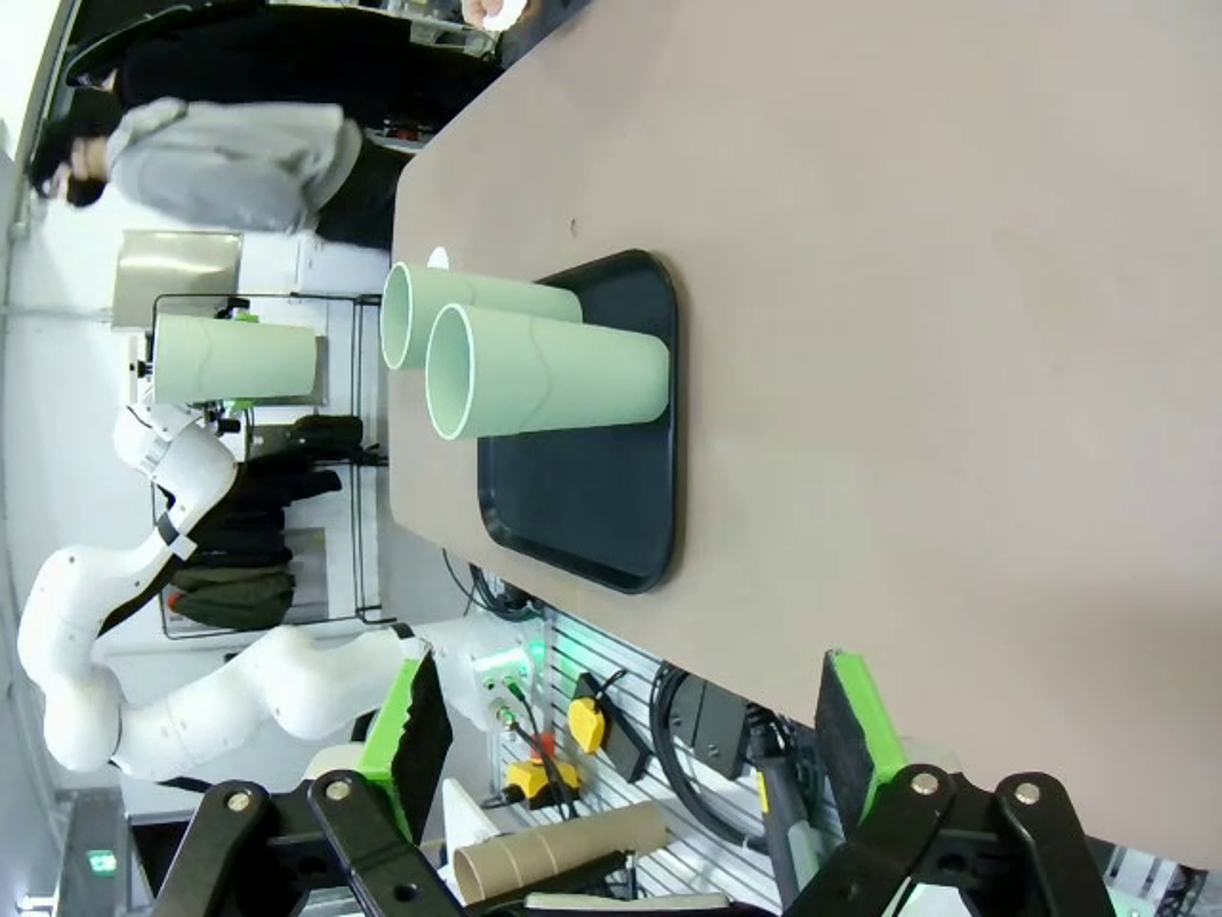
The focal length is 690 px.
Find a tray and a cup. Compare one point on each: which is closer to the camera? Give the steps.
Tray: at (579, 501), depth: about 61.2 cm
Cup: at (506, 373), depth: about 40.7 cm
Comparison: 40.7 < 61.2
Answer: cup
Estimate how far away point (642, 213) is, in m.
0.516
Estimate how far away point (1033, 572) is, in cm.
28.1
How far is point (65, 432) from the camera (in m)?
3.076
